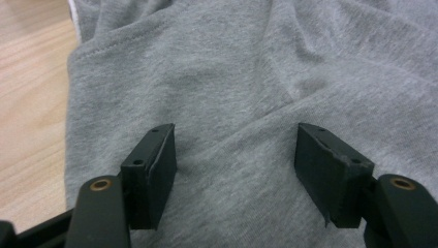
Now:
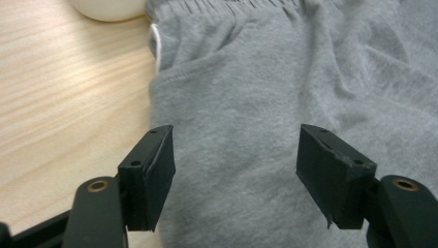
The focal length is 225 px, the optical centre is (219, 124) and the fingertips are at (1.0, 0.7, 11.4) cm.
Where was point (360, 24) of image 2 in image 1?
out of view
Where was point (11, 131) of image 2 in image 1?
out of view
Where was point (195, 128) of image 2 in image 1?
[123, 112]
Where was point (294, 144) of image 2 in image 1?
[245, 122]
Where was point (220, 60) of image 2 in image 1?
[152, 28]
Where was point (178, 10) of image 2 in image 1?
out of view
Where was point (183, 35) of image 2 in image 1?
[103, 1]
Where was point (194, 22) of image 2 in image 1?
out of view
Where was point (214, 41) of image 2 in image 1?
[145, 6]
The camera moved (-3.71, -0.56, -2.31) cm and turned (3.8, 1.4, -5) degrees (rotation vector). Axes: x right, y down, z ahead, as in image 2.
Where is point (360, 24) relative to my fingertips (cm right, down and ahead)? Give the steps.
In image 1: out of view, so can't triangulate
Estimated depth ≈ 17.7 cm
Right of the camera ≈ 11.2 cm
Down from the camera ≈ -8.0 cm
Offset = (right, down, depth) − fingertips = (11.2, -8.0, 17.7) − (1.0, 0.7, 11.4) = (10.2, -8.7, 6.3) cm
Between the fingers? no
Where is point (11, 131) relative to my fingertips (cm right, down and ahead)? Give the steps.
In image 1: out of view, so can't triangulate
Estimated depth ≈ 13.2 cm
Right of the camera = (x − centre x) × depth / focal length = (11 − 219) × 13.2 / 225 = -12.2 cm
Down from the camera = (y − centre y) × depth / focal length = (131 − 124) × 13.2 / 225 = 0.4 cm
Offset = (right, down, depth) − fingertips = (-12.2, 0.4, 13.2) − (1.0, 0.7, 11.4) = (-13.2, -0.3, 1.8) cm
Between the fingers? no
